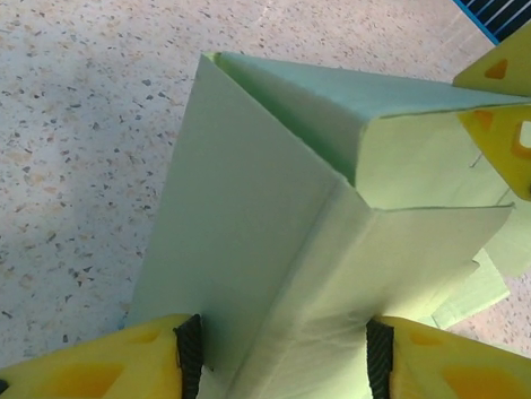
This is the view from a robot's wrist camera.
Estimate the vertical offset, in the gripper frame, from the end-effector axis to the paper box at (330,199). Report lengths in cm. Up by 4 centimetres
